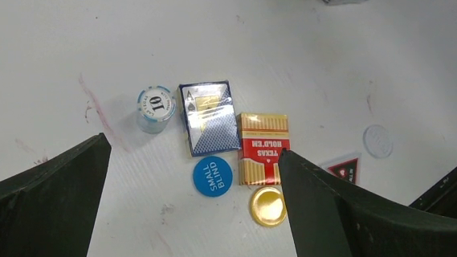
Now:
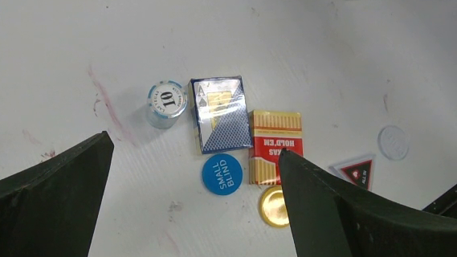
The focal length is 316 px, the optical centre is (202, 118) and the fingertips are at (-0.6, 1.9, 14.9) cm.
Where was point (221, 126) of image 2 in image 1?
[210, 129]
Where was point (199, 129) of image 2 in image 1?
[189, 133]
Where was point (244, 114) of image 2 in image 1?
[232, 117]
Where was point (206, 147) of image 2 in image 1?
[196, 150]
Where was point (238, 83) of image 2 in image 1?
[225, 88]
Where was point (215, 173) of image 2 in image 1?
[206, 175]
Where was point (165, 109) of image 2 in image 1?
[154, 113]
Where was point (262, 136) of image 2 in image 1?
[250, 138]
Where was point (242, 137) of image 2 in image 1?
[230, 139]
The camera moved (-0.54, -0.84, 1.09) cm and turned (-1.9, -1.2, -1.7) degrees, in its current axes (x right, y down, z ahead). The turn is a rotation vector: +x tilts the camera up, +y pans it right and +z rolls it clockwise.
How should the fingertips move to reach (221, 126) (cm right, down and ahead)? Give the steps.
In image 1: (210, 129)
Lens distortion: small
Without the rotation = (210, 129) rotated by (1.9, 1.2, 1.7) degrees = (216, 119)
Parallax in y = 119 − 126 = -7 px, too small to triangulate
Estimated depth ≈ 37.4 cm
Right of the camera = (x − centre x) × depth / focal length = (221 − 202) × 37.4 / 316 = 2.2 cm
Down from the camera = (y − centre y) × depth / focal length = (126 − 118) × 37.4 / 316 = 0.9 cm
From the fingertips = (right, down, depth) − fingertips = (2.2, 0.9, 37.4) − (-0.6, 1.9, 14.9) = (2.8, -1.0, 22.5) cm
If I closed now, would that point be between the fingertips? no
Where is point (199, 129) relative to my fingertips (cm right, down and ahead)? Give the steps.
In image 1: (189, 133)
Lens distortion: small
Without the rotation = (189, 133) rotated by (1.9, 1.2, 1.7) degrees = (195, 122)
Parallax in y = 122 − 129 = -7 px, too small to triangulate
Estimated depth ≈ 36.8 cm
Right of the camera = (x − centre x) × depth / focal length = (199 − 202) × 36.8 / 316 = -0.3 cm
Down from the camera = (y − centre y) × depth / focal length = (129 − 118) × 36.8 / 316 = 1.3 cm
From the fingertips = (right, down, depth) − fingertips = (-0.3, 1.3, 36.8) − (-0.6, 1.9, 14.9) = (0.3, -0.6, 21.9) cm
If I closed now, would that point be between the fingertips? no
